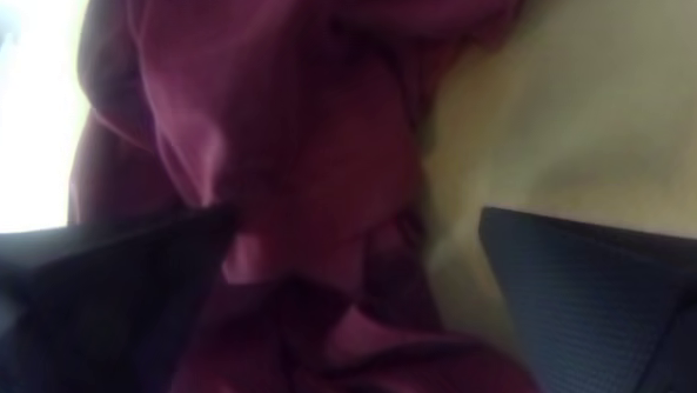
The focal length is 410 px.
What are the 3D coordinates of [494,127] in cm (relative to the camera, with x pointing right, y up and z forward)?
(4.9, 2.2, 12.8)

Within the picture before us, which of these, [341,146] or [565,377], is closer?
[565,377]

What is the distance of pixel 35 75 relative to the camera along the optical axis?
1.310ft

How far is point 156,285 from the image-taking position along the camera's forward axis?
75mm

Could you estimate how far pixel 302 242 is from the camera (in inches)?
4.73

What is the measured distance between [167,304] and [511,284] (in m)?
0.081

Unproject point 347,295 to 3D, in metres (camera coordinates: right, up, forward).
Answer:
(0.000, -0.031, 0.122)

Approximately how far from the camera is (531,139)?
121 millimetres

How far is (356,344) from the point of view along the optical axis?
118 millimetres

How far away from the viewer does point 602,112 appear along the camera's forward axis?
0.110 metres

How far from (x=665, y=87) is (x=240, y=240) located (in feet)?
0.469

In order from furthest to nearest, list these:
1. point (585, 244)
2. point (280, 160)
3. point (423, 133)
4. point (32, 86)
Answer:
point (32, 86)
point (423, 133)
point (280, 160)
point (585, 244)

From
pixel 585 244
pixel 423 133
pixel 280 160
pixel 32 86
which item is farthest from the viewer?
pixel 32 86

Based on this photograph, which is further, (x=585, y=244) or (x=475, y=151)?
(x=475, y=151)

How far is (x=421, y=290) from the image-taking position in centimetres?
12.6

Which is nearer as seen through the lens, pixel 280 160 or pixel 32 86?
pixel 280 160

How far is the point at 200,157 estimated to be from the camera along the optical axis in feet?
0.359

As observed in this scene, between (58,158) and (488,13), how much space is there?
1.216 ft

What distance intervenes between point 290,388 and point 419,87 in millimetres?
114

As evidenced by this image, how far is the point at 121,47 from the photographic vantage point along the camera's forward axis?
11.3cm

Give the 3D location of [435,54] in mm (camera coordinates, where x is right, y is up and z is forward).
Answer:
(31, 49, 133)

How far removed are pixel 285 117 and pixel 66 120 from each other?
314 mm

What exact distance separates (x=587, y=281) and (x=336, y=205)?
7.4cm
